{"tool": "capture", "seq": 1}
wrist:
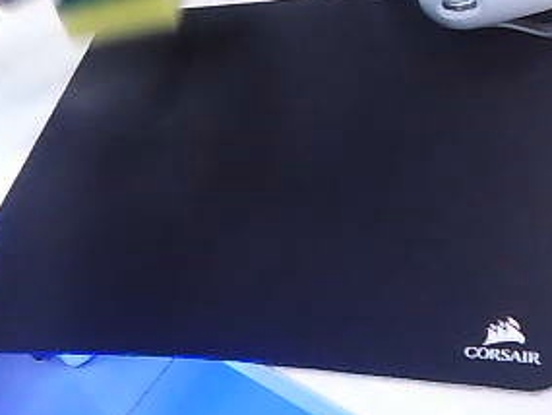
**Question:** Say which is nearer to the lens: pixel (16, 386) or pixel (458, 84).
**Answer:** pixel (458, 84)

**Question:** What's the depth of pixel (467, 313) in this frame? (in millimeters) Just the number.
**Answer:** 392

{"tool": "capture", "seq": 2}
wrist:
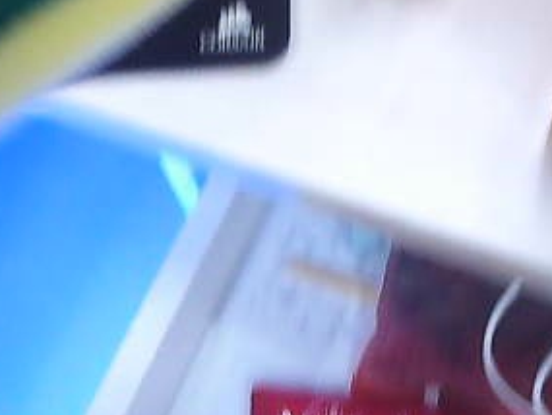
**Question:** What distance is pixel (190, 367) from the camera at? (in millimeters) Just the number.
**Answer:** 494

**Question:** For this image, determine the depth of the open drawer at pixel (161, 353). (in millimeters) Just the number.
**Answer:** 450

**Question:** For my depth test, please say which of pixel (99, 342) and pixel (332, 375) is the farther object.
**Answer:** pixel (99, 342)

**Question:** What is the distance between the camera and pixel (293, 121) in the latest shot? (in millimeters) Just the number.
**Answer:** 371

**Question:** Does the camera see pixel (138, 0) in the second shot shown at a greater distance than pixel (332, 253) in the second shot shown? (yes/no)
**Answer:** no

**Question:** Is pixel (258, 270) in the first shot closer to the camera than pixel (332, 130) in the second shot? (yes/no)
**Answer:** no

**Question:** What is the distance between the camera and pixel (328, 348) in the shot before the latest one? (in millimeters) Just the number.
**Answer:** 398

